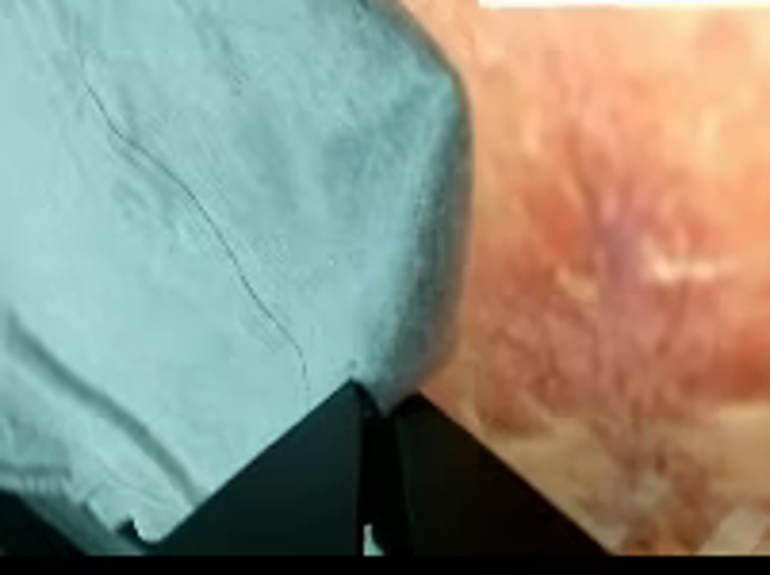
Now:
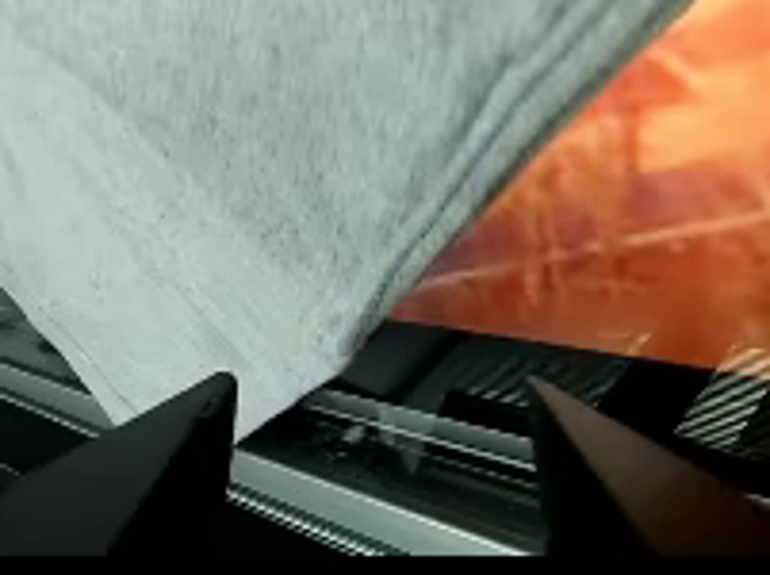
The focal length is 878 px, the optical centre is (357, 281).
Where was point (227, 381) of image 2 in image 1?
on the gripper
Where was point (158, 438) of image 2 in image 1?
on the gripper
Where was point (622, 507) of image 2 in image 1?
on the gripper
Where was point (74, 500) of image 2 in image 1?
on the gripper
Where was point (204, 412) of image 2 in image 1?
on the gripper
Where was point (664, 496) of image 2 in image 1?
on the gripper
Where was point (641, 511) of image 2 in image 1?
on the gripper
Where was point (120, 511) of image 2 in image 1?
on the gripper
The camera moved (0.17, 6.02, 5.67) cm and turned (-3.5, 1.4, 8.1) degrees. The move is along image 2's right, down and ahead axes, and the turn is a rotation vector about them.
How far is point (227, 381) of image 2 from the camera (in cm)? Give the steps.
In image 1: it moves with the camera, so can't triangulate
Estimated depth ≈ 18.6 cm
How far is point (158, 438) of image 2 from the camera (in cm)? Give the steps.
In image 1: it moves with the camera, so can't triangulate
Estimated depth ≈ 15.2 cm
